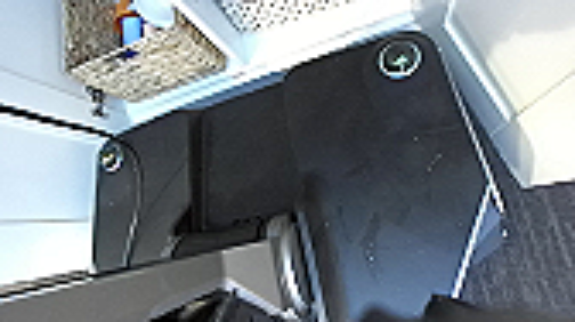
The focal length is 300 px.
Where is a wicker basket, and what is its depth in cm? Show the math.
Location: (176, 56)
Opposite edges: (66, 40), (220, 71)
Size in pixels = sqrt((220 - 66)^2 + (71 - 40)^2) = 157 px
Physical size ≈ 35.6 cm
Depth = focal length * physical size / size in pixels = 300 * 35.6 / 157 = 68.0 cm
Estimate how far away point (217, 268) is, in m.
0.24
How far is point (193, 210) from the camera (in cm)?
49.0
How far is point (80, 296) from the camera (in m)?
0.14
